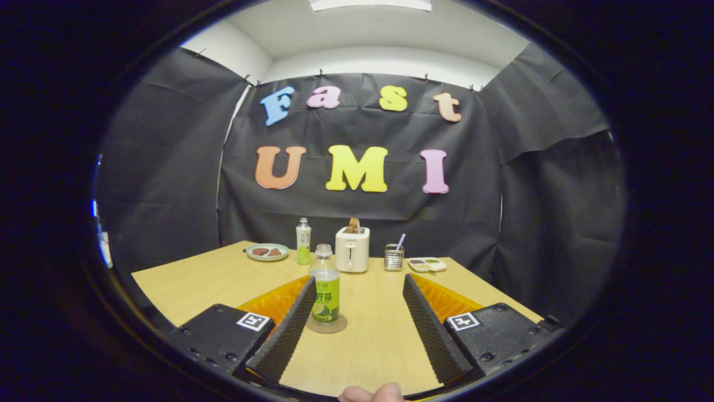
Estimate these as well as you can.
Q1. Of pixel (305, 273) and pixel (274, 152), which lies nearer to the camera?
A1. Pixel (305, 273) is closest.

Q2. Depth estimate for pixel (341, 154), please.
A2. I'd estimate 94.4 centimetres.

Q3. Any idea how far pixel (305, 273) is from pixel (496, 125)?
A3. ~135.3 centimetres

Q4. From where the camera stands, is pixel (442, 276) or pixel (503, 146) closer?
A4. The closer one is pixel (442, 276).

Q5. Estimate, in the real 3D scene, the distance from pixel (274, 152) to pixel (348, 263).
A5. Somewhere around 83.4 centimetres.

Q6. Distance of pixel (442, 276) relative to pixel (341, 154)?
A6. About 82.4 centimetres.

